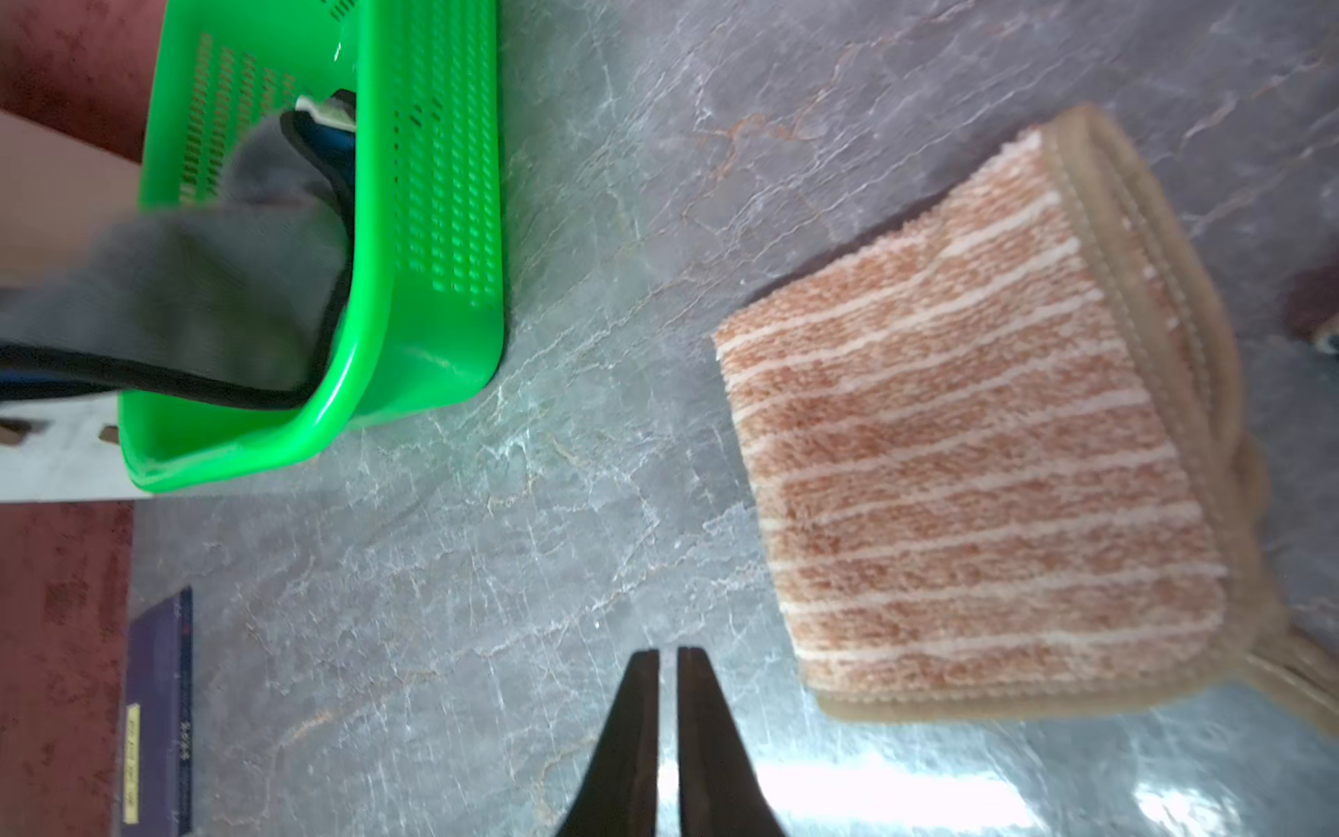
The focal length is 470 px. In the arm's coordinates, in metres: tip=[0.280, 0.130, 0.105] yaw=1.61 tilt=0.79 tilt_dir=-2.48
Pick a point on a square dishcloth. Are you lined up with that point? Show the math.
Square dishcloth: at (971, 464)
Going straight down, the gripper lands at: (773, 607)
Gap right in the picture ≈ 0.059 m
Gap up in the picture ≈ 0.043 m
Picture right, in the arm's axes = (cos(yaw), sin(yaw)) = (cos(1.61), sin(1.61)) = (-0.039, 0.999)
Picture up, in the arm's axes = (-sin(yaw), cos(yaw)) = (-0.999, -0.039)
Move = gap right * picture right + gap up * picture up = 0.059 * (-0.039, 0.999) + 0.043 * (-0.999, -0.039) = (-0.045, 0.057) m
Goal = tip + move = (0.280, 0.130) + (-0.045, 0.057) = (0.235, 0.187) m
Distance to move = sqrt((-0.045)^2 + 0.057^2) = 0.073 m
Lined up (within 0.02 m)? 0.073 >= 0.02, so no
